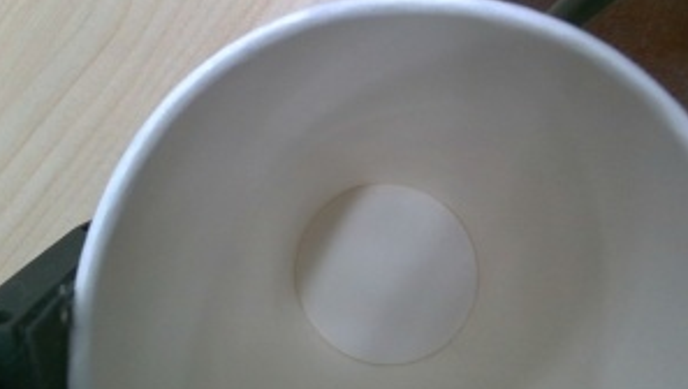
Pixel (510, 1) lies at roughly 16.1 centimetres from the camera.
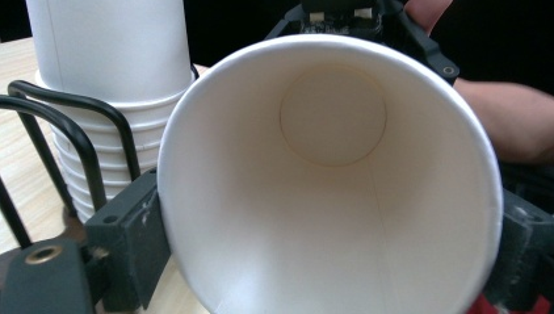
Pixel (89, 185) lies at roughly 13.9 centimetres from the camera.
